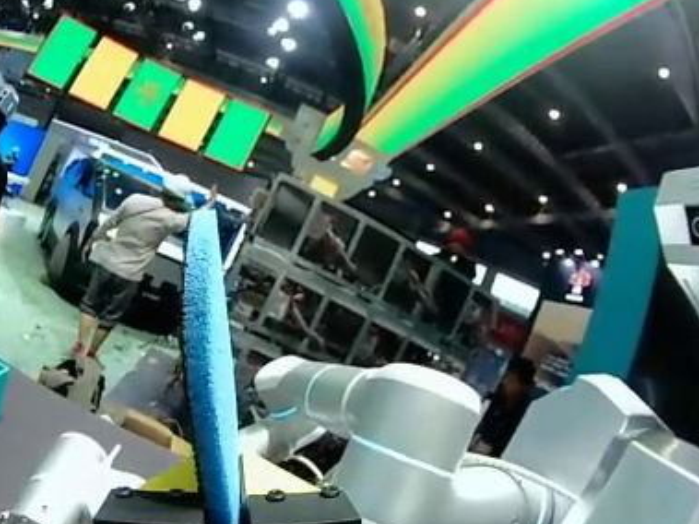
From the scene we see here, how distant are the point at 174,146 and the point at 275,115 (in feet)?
6.09

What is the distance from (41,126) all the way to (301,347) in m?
6.10

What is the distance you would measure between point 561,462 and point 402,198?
21.469 ft

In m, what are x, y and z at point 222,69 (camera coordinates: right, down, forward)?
(-2.044, -3.540, 6.176)

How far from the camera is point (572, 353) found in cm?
606.7

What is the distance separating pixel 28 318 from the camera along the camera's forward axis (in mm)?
2617

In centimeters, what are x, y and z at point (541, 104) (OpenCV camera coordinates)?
(277.7, -218.7, 465.0)

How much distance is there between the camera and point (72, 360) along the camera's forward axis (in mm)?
1448

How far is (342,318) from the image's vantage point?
243.8 centimetres

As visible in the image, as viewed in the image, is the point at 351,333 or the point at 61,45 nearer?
the point at 351,333

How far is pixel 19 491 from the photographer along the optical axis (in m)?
0.41

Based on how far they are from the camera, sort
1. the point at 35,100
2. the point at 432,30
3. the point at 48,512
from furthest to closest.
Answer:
1. the point at 35,100
2. the point at 432,30
3. the point at 48,512

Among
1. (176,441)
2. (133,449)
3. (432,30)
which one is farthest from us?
(432,30)

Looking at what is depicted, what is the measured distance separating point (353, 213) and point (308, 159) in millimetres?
4346

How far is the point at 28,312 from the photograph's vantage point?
8.923 feet

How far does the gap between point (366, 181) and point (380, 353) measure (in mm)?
4548

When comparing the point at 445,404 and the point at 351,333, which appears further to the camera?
the point at 351,333

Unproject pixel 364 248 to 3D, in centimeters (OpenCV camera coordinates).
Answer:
(9.2, -8.6, 241.5)

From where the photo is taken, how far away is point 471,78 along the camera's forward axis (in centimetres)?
443.5

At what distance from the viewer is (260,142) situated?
6.51 meters

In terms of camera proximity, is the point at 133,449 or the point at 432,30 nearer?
the point at 133,449

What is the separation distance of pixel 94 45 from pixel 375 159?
17.621ft

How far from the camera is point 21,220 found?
14.054ft
